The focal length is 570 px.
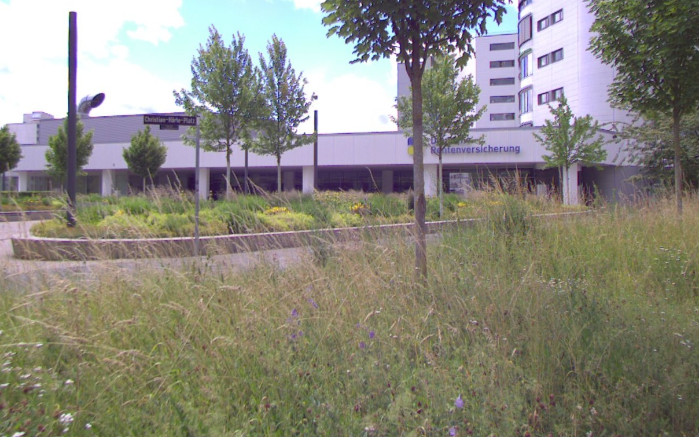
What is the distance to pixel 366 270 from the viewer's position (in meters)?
6.98

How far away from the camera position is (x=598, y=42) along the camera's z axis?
41.1 feet

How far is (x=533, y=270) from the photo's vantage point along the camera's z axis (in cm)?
672

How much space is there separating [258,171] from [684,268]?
5306cm

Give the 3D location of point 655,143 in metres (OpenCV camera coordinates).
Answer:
(10.55, -2.52, 20.48)

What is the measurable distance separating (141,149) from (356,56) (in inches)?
1483

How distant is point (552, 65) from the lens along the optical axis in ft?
168

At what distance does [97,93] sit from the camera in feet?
209

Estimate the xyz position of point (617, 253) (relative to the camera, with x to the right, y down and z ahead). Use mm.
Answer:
(3447, 422, 7721)

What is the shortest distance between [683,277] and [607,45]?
723 cm

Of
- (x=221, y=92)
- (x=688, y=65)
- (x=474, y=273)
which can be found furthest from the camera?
(x=221, y=92)

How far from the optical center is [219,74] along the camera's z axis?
18789 mm

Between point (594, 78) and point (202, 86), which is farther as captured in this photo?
point (594, 78)

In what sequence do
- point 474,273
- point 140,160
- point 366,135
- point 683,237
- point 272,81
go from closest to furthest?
point 474,273 → point 683,237 → point 272,81 → point 140,160 → point 366,135

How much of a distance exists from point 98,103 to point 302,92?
50232 mm

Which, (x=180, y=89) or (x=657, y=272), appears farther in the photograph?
(x=180, y=89)

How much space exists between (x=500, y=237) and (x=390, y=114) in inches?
556

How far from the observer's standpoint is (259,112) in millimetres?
20423

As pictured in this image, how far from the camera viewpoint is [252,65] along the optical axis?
20410 millimetres

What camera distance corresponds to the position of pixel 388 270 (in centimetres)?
675

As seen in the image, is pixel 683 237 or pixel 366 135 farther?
pixel 366 135

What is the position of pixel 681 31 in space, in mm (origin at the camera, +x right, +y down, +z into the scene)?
(6078, -3313, 10782)

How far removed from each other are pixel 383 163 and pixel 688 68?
35.4 m
